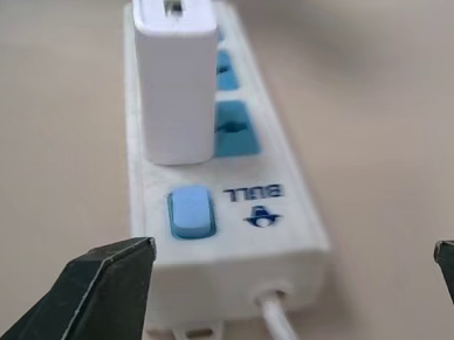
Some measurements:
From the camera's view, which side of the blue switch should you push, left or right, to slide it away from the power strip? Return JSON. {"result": "right"}
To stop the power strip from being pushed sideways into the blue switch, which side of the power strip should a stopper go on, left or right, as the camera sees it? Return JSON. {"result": "left"}
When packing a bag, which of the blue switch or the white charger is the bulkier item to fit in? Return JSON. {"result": "the white charger"}
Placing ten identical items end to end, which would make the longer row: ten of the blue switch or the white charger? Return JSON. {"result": "the white charger"}
